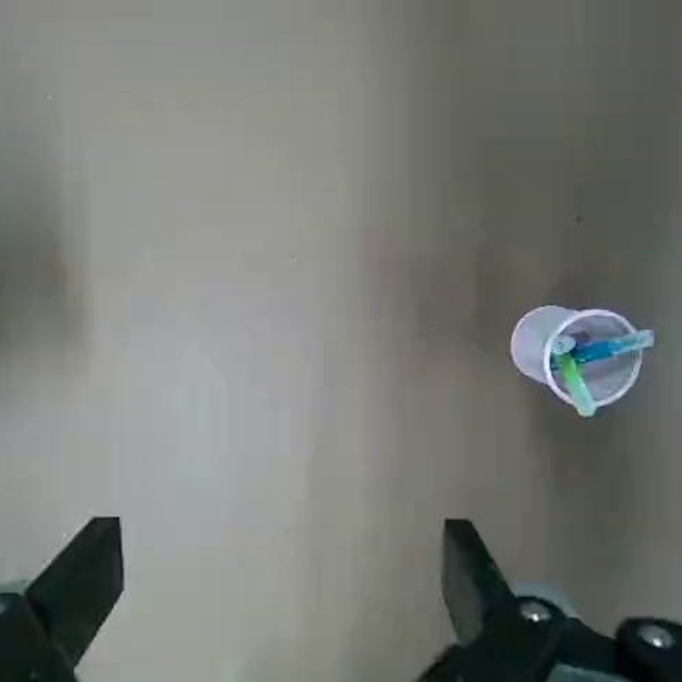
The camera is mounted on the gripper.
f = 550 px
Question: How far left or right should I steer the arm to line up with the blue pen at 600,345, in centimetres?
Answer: right 26.5

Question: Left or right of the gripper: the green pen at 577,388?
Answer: right

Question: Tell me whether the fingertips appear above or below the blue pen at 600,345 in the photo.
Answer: below

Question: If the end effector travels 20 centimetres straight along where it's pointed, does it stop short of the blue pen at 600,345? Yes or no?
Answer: yes

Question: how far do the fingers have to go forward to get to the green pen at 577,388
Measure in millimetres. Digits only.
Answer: 352

